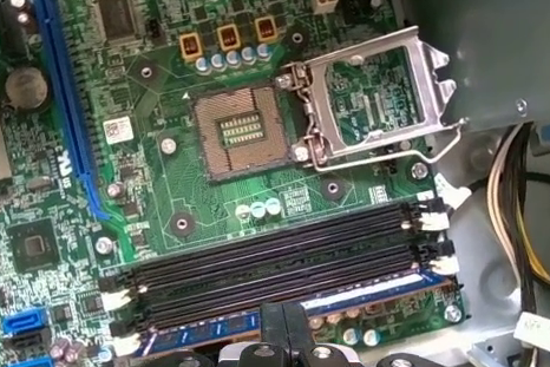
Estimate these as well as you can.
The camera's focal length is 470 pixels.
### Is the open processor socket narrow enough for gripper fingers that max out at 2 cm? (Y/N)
N.

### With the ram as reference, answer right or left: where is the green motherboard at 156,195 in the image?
Left.

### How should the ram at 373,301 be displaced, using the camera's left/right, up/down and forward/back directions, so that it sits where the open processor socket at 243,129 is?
Left: 5.2 cm / up: 7.3 cm / forward: 4.0 cm.

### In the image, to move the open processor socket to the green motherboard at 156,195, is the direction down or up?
Down.

